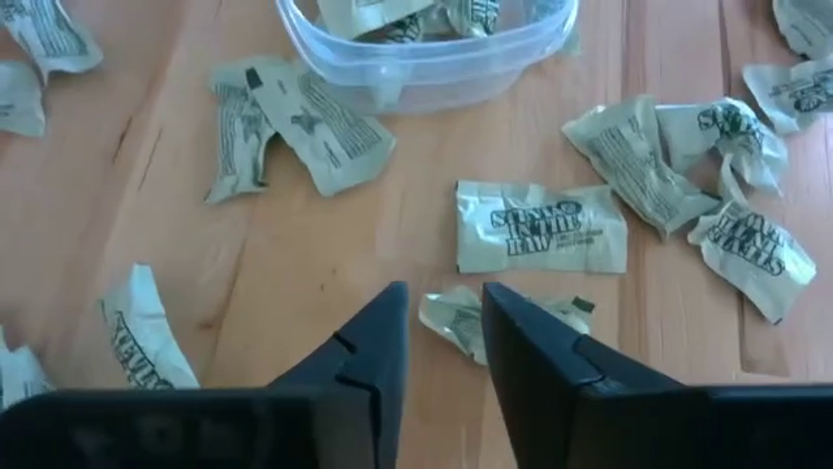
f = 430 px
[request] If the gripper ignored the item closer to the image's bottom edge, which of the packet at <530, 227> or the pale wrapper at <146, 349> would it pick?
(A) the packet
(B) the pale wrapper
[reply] A
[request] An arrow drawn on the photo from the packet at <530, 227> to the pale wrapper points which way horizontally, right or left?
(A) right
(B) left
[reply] B
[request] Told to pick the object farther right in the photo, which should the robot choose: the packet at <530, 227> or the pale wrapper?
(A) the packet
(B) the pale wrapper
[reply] A
